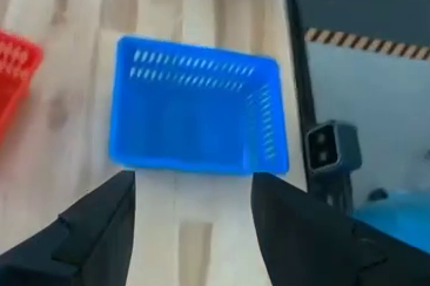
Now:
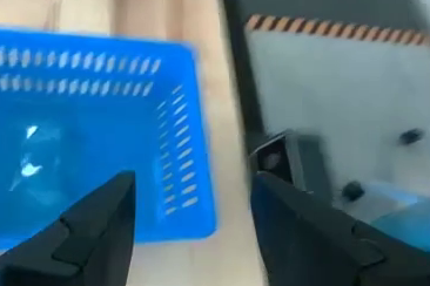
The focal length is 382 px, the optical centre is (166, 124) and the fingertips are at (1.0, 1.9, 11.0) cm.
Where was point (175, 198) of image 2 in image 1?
[259, 154]
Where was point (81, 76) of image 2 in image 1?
[202, 74]
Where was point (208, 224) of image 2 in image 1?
[284, 167]
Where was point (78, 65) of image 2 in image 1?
[203, 67]
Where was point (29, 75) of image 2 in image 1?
[170, 71]
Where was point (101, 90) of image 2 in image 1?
[211, 84]
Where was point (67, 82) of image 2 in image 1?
[192, 77]
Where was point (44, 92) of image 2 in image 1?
[176, 81]
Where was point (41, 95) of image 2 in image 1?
[173, 83]
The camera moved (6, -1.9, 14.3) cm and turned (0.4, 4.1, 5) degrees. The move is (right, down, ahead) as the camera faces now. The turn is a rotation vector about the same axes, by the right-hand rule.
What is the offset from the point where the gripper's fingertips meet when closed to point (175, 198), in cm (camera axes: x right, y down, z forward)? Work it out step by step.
Match in image 1: (259, 154)
Lens distortion: small
Without the rotation = (259, 154) rotated by (-0.4, -4.1, -5) degrees = (233, 149)
Disparity in x = 233 - 175 = 58 px
Pixels from centre = 233 - 166 = 67 px
Depth = (focal length · move right - pixels from centre · move ahead) / disparity = (382 · 6 - 67 · 14.3) / 58 = (2292 - 958.1) / 58 = 1333.9 / 58 = 23.0 cm
Right of the camera = (x - centre x) · depth / focal length = (175 - 166) · 23.0 / 382 = 0.5 cm
Down from the camera = (y - centre y) · depth / focal length = (198 - 124) · 23.0 / 382 = 4.5 cm
From the fingertips = (right, down, depth) - fingertips = (0.5, 4.5, 23.0) - (1.0, 1.9, 11.0) = (-0.5, 2.6, 12.0) cm
Between the fingers? no
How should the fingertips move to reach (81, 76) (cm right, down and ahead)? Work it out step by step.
Match in image 1: (202, 74)
Lens distortion: small
Without the rotation = (202, 74) rotated by (-0.4, -4.1, -5) degrees = (170, 75)
Disparity in x = 170 - 81 = 89 px
Pixels from centre = 170 - 166 = 4 px
Depth = (focal length · move right - pixels from centre · move ahead) / disparity = (382 · 6 - 4 · 14.3) / 89 = (2292 - 57.2) / 89 = 2234.8 / 89 = 25.1 cm
Right of the camera = (x - centre x) · depth / focal length = (81 - 166) · 25.1 / 382 = -5.6 cm
Down from the camera = (y - centre y) · depth / focal length = (76 - 124) · 25.1 / 382 = -3.2 cm
From the fingertips = (right, down, depth) - fingertips = (-5.6, -3.2, 25.1) - (1.0, 1.9, 11.0) = (-6.6, -5.1, 14.1) cm
Between the fingers? no
